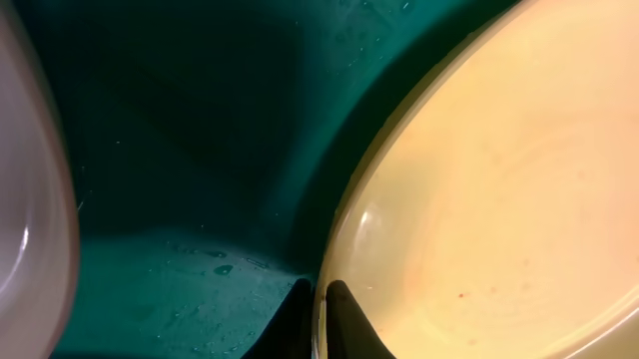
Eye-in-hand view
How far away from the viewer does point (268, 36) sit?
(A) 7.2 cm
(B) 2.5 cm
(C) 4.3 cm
A
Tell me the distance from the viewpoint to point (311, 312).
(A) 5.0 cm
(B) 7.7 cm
B
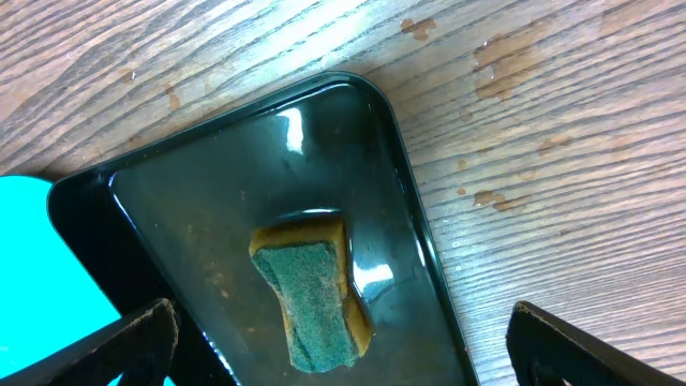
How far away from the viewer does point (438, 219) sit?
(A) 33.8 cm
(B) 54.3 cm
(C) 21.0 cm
C
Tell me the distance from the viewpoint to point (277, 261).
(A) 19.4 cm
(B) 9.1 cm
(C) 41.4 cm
A
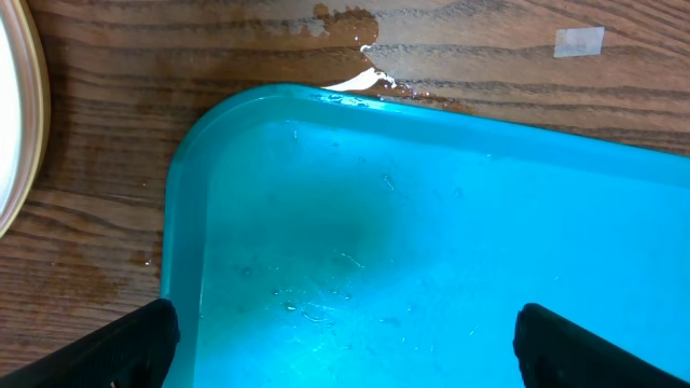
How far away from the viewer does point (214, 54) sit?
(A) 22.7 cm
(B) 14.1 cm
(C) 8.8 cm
B
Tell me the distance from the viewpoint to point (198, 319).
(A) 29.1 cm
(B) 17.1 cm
B
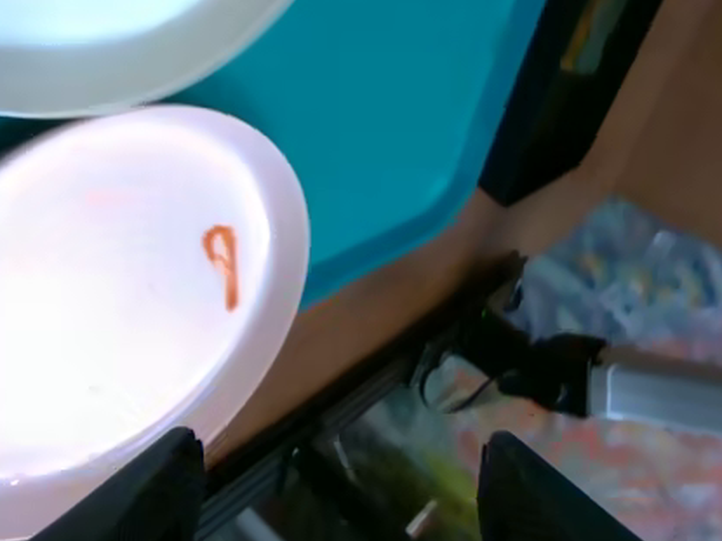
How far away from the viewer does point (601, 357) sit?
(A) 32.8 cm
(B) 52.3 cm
B
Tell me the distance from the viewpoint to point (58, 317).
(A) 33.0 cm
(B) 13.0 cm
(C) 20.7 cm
C
